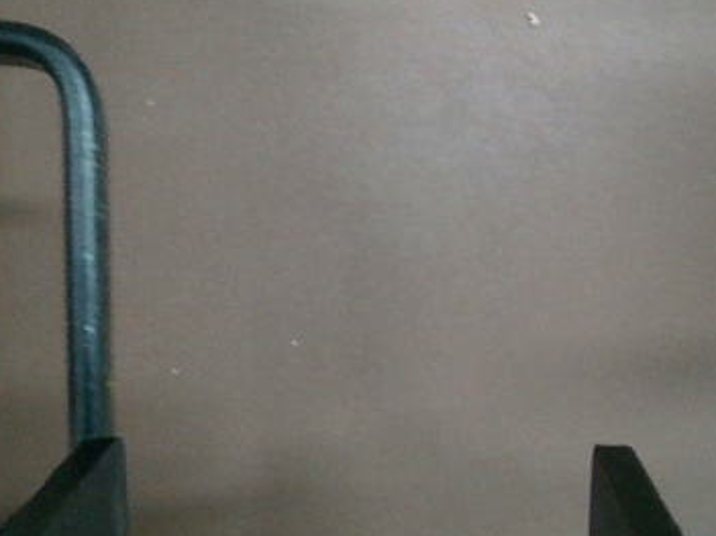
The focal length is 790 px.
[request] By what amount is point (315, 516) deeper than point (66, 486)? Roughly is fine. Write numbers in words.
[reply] seven inches
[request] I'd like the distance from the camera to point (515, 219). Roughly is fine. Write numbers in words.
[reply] thirteen inches
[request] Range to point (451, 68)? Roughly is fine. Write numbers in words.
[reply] thirteen inches
